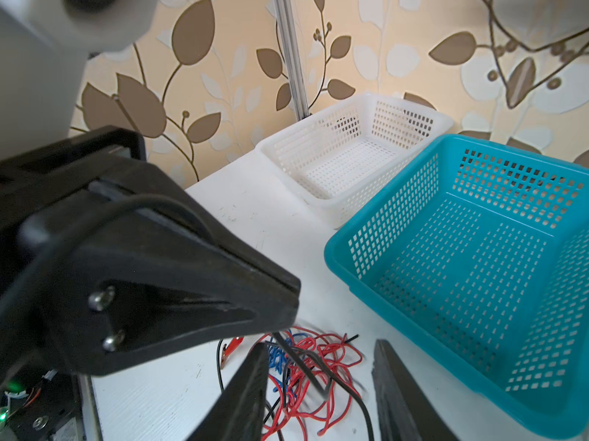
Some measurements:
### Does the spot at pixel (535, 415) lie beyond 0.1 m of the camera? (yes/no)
Yes

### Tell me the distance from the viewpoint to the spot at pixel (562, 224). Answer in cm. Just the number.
35

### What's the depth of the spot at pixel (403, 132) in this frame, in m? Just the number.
0.57

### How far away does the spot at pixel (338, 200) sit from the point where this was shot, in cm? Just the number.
39

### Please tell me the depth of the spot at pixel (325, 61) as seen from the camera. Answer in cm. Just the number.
62

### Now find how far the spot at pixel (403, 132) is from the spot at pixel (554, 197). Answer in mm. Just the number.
310

